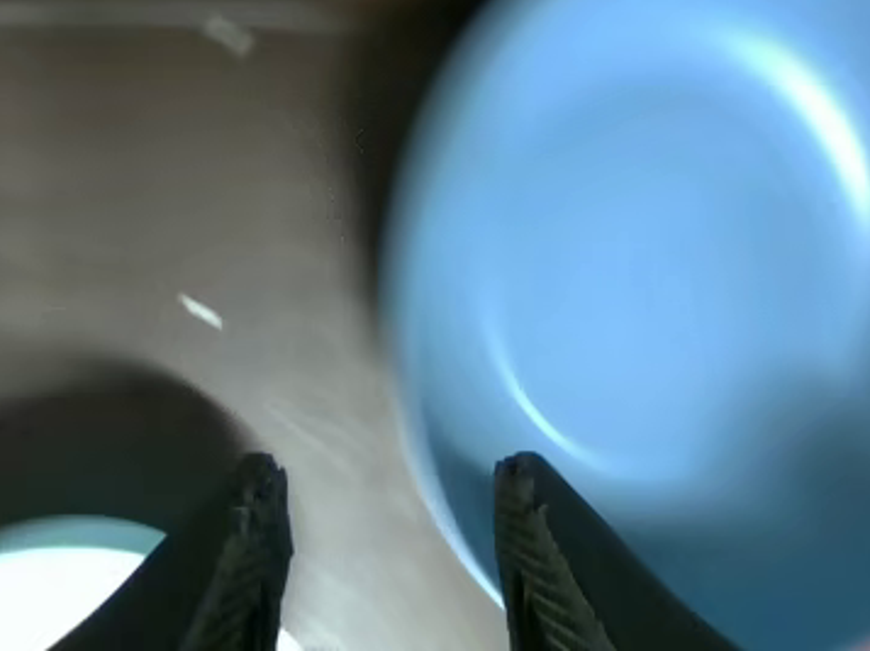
jaw tip to the blue plate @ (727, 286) distance: 190 mm
